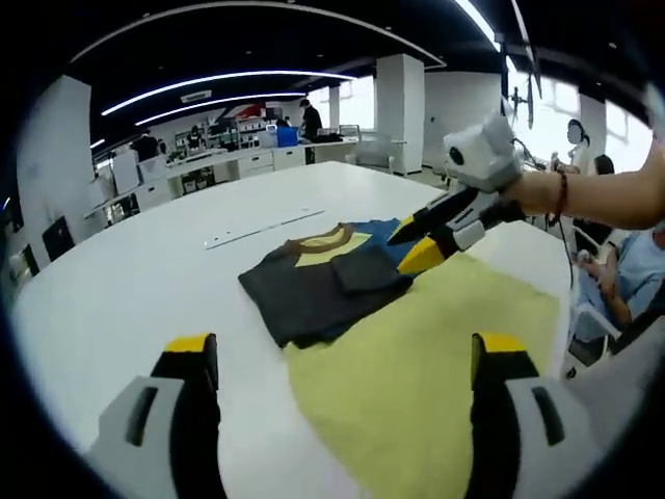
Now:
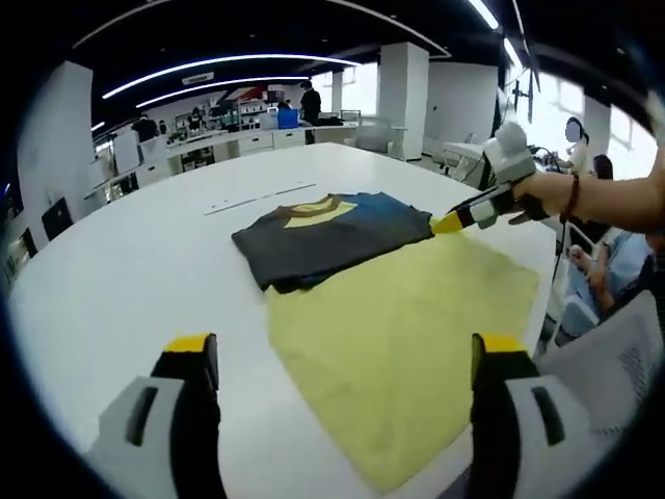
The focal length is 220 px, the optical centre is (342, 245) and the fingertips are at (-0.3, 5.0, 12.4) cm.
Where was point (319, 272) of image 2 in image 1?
[339, 324]
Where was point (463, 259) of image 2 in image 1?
[483, 291]
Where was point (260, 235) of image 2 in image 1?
[270, 277]
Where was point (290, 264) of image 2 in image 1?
[307, 314]
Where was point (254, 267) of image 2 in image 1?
[267, 319]
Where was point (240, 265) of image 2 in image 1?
[251, 314]
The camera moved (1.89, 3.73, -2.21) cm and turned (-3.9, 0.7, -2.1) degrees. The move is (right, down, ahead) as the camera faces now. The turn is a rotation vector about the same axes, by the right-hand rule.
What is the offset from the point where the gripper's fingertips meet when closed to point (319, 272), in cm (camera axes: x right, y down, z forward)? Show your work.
In image 1: (339, 324)
Lens distortion: too large to triangulate
Depth by eye ≈ 26.3 cm
Right of the camera = (x - centre x) × depth / focal length = (319 - 342) × 26.3 / 220 = -2.7 cm
Down from the camera = (y - centre y) × depth / focal length = (272 - 245) × 26.3 / 220 = 3.2 cm
From the fingertips = (right, down, depth) - fingertips = (-2.7, 3.2, 26.3) - (-0.3, 5.0, 12.4) = (-2.4, -1.8, 13.9) cm
If I closed now, would that point be between the fingertips? no
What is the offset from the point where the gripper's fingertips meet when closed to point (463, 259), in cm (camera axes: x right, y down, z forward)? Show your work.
In image 1: (483, 291)
Lens distortion: too large to triangulate
Depth by eye ≈ 30.2 cm
Right of the camera ≈ 18.7 cm
Down from the camera ≈ 2.2 cm
From the fingertips = (right, down, depth) - fingertips = (18.7, 2.2, 30.2) - (-0.3, 5.0, 12.4) = (19.0, -2.8, 17.8) cm
If I closed now, would that point be between the fingertips? no
